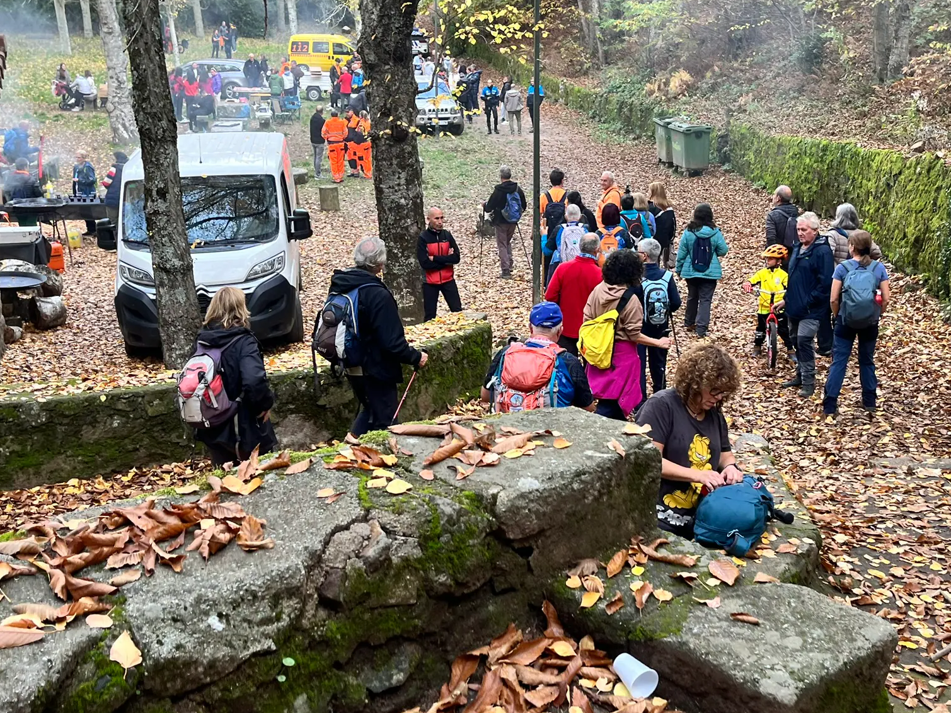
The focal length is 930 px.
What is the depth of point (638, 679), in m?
3.71
